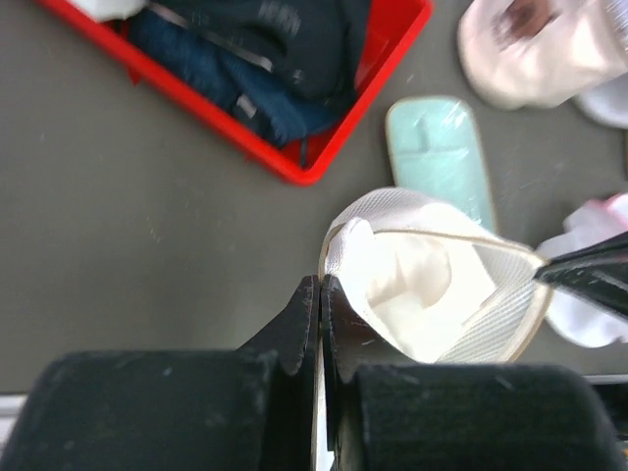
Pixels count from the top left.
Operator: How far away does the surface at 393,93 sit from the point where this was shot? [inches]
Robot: about 20.3 inches
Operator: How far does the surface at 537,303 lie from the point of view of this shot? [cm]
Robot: about 30.3 centimetres
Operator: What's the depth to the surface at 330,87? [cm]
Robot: about 41.4 centimetres
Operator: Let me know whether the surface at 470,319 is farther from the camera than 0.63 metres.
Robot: no
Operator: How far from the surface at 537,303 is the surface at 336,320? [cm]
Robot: about 26.9 centimetres
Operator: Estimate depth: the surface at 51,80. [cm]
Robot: about 39.8 centimetres
